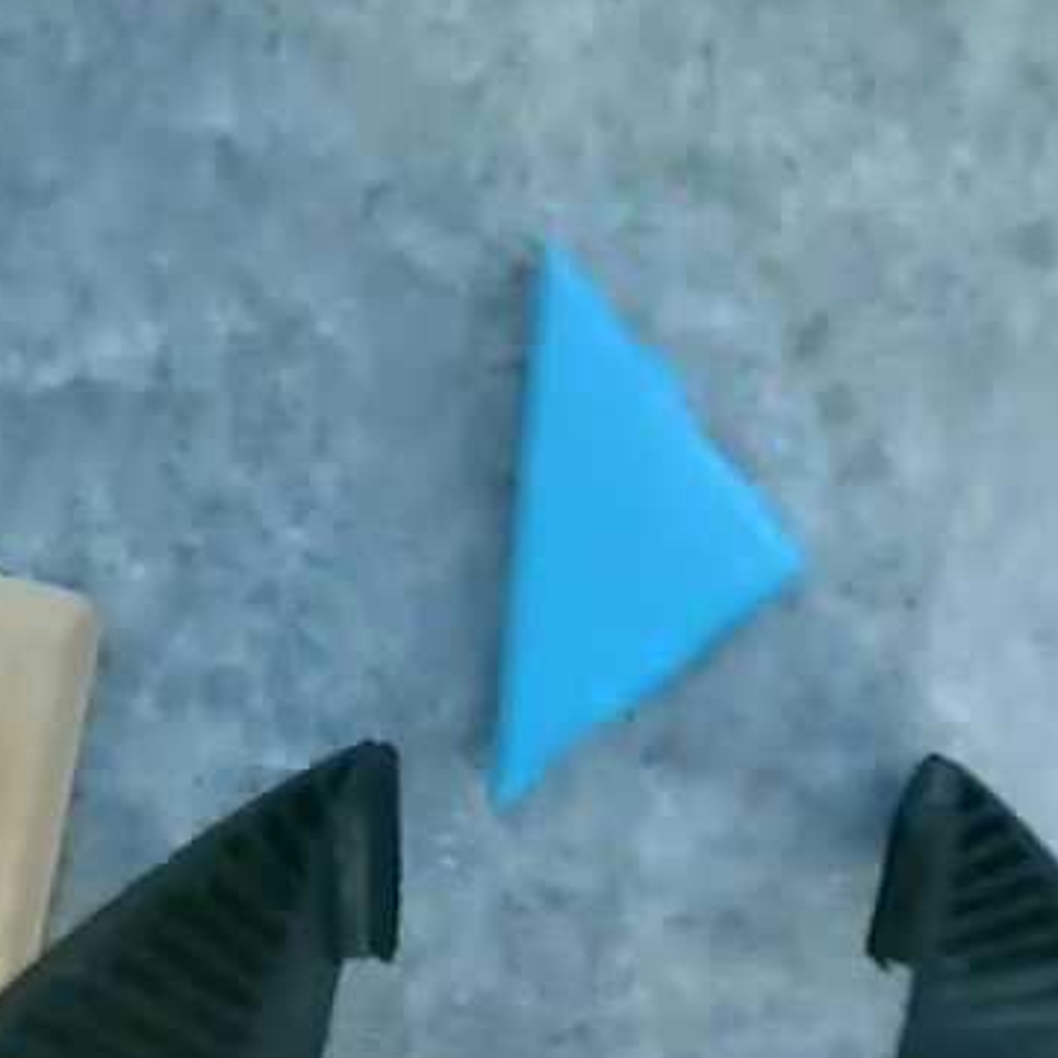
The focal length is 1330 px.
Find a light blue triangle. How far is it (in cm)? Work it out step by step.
Pixel: (649, 546)
Edges: (513, 524), (798, 550)
Apparent span = √((798 − 513)² + (550 − 524)²) = 286 px
Physical span ≈ 2.5 cm
Depth = focal length × physical span ÷ apparent span = 1330 × 2.5 ÷ 286 = 11.6 cm
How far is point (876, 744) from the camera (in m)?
0.120
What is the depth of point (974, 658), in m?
0.119
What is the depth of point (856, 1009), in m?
0.123
